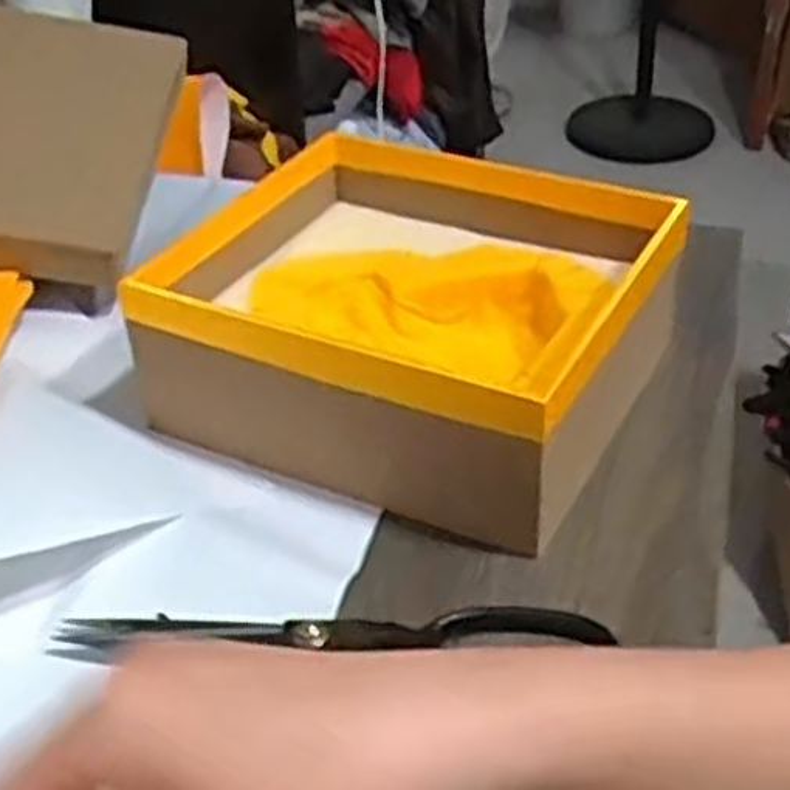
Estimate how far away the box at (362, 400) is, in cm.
64.8
